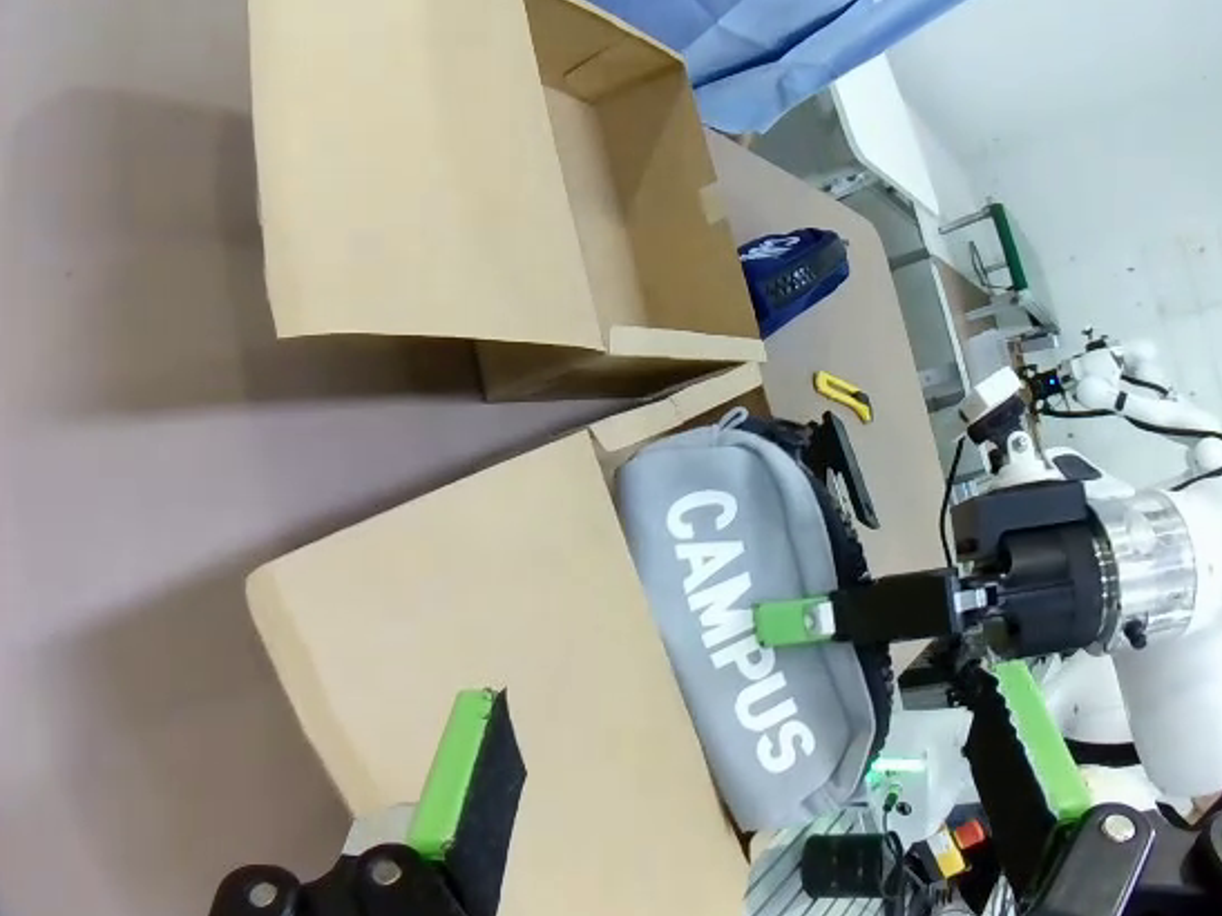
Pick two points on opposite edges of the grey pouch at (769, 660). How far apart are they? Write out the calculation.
Actual span ≈ 20.9 cm
Opposite edges: (694, 432), (820, 811)
Apparent span = √((820 − 694)² + (811 − 432)²) = 399 px
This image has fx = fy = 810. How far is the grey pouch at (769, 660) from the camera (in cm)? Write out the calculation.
Depth = focal length × actual span ÷ apparent span = 810 × 20.9 ÷ 399 = 42.4 cm
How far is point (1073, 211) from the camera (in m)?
2.838
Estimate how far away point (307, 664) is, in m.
0.201
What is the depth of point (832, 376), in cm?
87.3
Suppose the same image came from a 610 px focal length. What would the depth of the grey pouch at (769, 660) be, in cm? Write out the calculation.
Depth = focal length × actual span ÷ apparent span = 610 × 20.9 ÷ 399 = 32.0 cm
